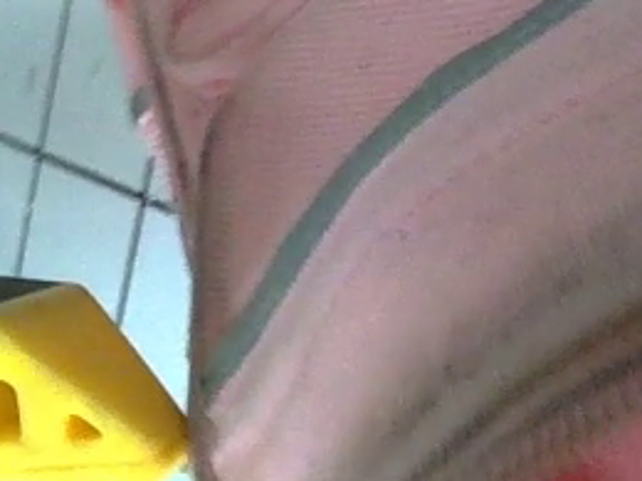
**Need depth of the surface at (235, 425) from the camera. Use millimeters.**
144 mm.

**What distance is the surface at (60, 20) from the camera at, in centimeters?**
49.9 cm.

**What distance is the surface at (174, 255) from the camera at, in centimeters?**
42.2 cm.

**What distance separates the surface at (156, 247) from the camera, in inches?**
17.0 in.

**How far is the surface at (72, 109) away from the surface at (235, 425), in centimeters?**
37.2 cm.

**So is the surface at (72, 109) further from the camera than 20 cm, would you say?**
Yes.

